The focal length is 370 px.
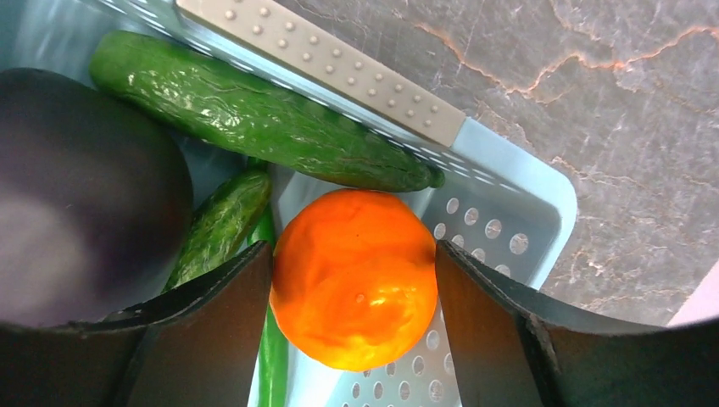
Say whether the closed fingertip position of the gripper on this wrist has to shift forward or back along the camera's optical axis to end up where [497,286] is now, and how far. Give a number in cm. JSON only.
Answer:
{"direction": "back", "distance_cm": 5.5}

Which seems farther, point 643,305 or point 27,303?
point 643,305

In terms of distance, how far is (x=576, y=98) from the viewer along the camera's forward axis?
220mm

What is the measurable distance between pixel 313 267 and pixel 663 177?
277mm

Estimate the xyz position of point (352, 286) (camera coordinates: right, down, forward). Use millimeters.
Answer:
(-2, 30, 135)

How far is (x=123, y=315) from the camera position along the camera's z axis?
0.07 meters

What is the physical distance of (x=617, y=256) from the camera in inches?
10.99

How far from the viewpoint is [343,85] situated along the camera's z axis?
9.4 centimetres

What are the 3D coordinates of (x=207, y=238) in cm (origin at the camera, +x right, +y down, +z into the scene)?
(-5.9, 1.3, 14.4)

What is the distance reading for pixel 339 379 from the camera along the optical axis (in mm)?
224

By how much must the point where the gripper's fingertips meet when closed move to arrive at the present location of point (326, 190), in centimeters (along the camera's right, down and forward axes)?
(-1.4, -2.4, 3.7)

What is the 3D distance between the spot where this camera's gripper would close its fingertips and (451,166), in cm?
5.2

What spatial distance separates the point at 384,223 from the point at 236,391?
7.6cm

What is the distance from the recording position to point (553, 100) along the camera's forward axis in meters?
0.21

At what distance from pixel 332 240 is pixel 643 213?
261 millimetres

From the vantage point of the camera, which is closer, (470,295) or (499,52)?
(470,295)

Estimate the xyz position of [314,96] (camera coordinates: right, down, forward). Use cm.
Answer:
(-1.5, -3.7, 12.5)

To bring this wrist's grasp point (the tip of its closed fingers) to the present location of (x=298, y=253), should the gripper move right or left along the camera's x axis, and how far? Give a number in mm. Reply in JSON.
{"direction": "left", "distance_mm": 21}

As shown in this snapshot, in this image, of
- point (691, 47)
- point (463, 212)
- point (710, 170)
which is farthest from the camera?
point (710, 170)

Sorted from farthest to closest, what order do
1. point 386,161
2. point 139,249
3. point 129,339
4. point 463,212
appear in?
1. point 463,212
2. point 386,161
3. point 139,249
4. point 129,339

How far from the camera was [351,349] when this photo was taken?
14.0 cm

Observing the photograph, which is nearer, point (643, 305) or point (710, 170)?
point (710, 170)

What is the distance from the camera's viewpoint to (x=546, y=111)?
0.22 m

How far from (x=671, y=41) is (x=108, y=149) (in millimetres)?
308

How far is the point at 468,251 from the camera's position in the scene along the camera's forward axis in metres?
0.17

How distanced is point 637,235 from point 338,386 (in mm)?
248

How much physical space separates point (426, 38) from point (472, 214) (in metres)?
0.09
